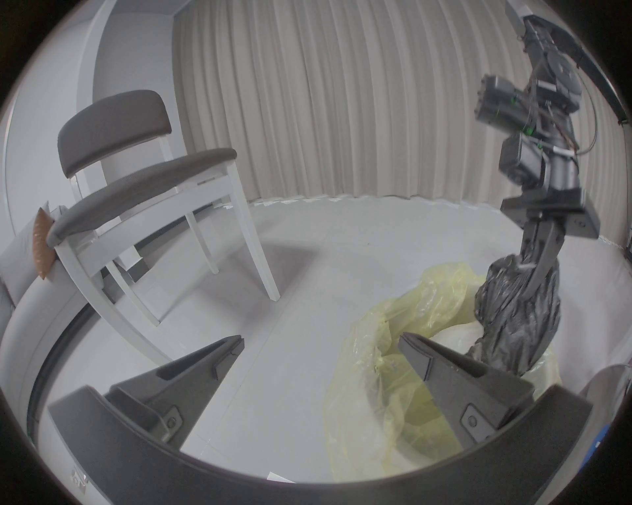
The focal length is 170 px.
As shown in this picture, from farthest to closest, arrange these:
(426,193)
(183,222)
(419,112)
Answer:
(183,222), (426,193), (419,112)

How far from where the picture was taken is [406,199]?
1137mm

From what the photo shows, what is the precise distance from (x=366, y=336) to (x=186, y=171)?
33.9cm

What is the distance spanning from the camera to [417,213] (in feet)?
3.036

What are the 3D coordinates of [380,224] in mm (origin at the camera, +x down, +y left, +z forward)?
(-153, -342, 862)

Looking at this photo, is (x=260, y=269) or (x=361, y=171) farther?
(x=361, y=171)

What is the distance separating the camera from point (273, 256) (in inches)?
29.55

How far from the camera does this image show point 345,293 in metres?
0.519

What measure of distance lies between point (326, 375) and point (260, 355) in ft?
0.563

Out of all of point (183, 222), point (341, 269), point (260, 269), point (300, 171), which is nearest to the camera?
point (260, 269)

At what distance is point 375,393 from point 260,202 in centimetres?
171.0

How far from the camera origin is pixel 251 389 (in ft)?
1.005

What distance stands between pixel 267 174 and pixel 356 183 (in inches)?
31.33

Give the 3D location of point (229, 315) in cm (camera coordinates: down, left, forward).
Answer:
(20.2, 28.0, 49.6)

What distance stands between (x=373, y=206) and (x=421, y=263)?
620 mm

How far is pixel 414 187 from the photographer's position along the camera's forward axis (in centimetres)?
109.1

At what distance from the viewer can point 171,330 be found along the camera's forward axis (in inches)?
17.66

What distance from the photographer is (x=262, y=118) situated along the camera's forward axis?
3.834 ft

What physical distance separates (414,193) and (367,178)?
37.2 centimetres

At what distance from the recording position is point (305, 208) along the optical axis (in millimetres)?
1237

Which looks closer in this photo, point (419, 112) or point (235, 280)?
point (235, 280)

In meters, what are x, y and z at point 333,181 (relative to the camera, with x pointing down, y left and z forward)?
(-0.561, -0.141, 1.260)

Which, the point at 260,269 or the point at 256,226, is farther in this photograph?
the point at 256,226
